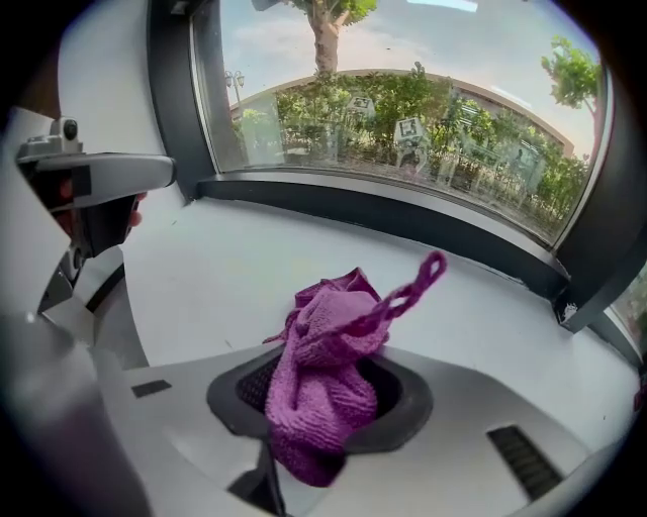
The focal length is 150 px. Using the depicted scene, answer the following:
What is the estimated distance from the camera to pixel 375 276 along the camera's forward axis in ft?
0.522

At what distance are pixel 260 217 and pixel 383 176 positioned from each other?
9.02 inches

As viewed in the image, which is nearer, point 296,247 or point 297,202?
point 296,247

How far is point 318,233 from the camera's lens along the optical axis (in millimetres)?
215

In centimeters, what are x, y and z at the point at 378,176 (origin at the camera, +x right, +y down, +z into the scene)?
(9.3, -14.6, 23.2)

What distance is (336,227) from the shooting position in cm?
22.2

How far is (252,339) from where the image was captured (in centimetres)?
12.2

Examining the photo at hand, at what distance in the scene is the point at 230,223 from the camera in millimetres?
257

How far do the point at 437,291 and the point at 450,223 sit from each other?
84 mm

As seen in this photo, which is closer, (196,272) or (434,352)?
(434,352)

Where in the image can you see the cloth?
(334, 303)

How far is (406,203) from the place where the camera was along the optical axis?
0.542 ft

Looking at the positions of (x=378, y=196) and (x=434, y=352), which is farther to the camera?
(x=378, y=196)

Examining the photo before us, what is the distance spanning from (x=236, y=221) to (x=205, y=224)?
0.260 ft

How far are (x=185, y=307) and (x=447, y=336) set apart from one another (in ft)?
0.921

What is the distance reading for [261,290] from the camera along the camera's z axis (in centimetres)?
15.6

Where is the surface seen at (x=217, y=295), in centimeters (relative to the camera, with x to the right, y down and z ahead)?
(-12.3, 3.8, 15.5)

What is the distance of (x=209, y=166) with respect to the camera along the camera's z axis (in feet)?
1.214
